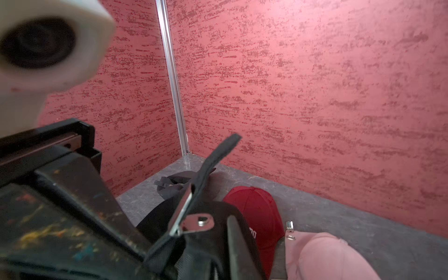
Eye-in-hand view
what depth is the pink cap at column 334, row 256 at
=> Around 33.2 cm
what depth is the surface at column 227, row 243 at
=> Around 7.7 cm
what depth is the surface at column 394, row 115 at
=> Around 39.4 cm
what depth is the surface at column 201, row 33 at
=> Around 65.5 cm
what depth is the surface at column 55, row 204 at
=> Around 6.8 cm
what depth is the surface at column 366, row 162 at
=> Around 45.9 cm
